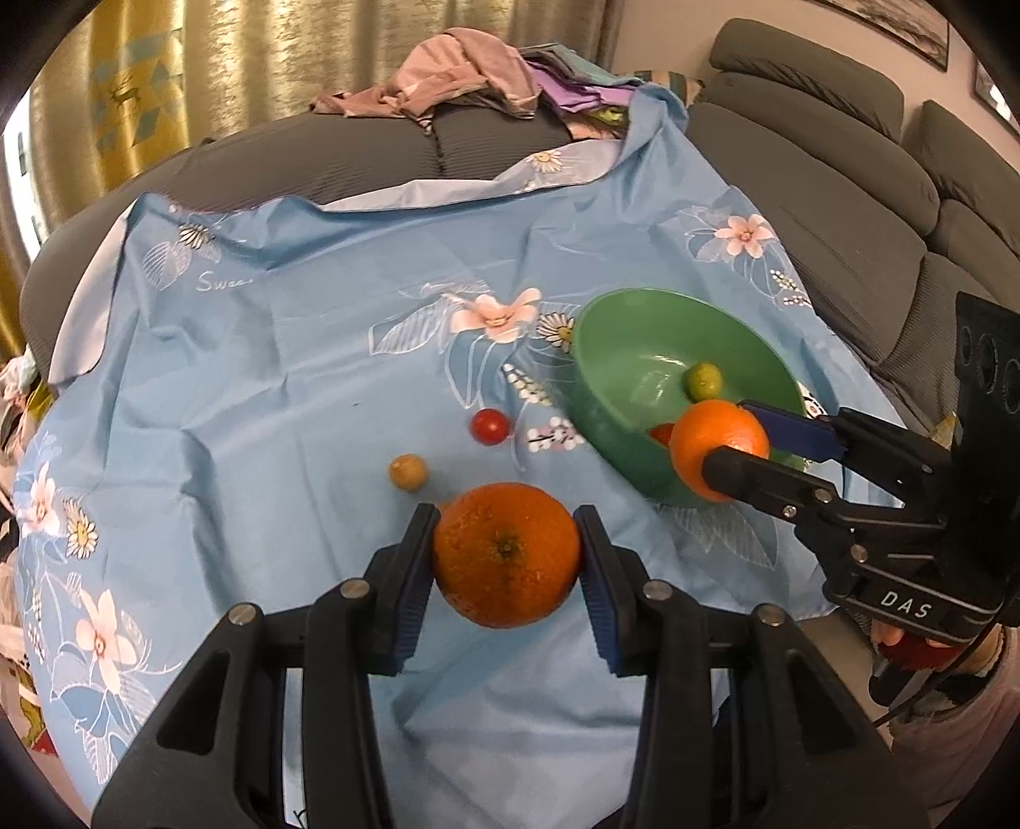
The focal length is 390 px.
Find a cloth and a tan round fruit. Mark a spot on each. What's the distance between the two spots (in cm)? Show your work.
Cloth: pixel (256, 384), depth ≈ 27.9 cm
Tan round fruit: pixel (407, 471), depth ≈ 26.0 cm
Offset in the image plane ≈ 15.8 cm
Depth offset = 27.9 - 26.0 = 1.9 cm
Total distance = √(offset in the image plane² + depth offset²) = √(15.8² + 1.9²) = 15.9 cm
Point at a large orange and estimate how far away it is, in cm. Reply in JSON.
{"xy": [505, 575], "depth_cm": 8.8}
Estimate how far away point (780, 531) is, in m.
0.262
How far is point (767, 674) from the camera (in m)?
0.047
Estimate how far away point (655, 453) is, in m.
0.220
